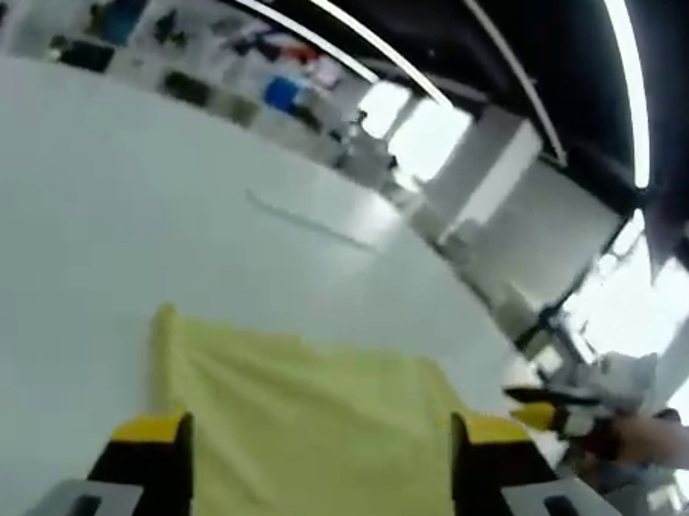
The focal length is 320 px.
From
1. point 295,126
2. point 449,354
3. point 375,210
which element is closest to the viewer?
point 449,354

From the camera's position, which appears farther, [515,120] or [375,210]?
[515,120]

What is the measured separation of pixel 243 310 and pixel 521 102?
4629 mm

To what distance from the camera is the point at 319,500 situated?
0.562 ft

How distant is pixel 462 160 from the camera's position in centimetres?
452.9

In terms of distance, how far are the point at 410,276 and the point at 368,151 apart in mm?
2067

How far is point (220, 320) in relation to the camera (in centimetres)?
26.8

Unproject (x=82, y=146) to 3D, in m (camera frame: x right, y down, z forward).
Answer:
(-0.374, -0.174, 0.335)

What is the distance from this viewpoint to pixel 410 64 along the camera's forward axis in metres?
4.807

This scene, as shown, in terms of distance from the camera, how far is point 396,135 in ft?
19.252

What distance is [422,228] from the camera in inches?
157.61

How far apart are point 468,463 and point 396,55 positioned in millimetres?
5850

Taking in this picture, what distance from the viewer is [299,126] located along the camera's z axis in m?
2.336

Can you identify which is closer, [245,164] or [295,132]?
[245,164]

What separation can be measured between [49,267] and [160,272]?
0.357ft

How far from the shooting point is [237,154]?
2.296 ft

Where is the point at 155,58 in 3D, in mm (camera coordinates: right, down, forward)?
(-1216, -1377, 1586)

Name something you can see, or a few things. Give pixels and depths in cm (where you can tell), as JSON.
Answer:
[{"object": "white table", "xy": [3, 258]}, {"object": "folded yellow garment", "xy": [307, 459], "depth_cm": 19.6}]
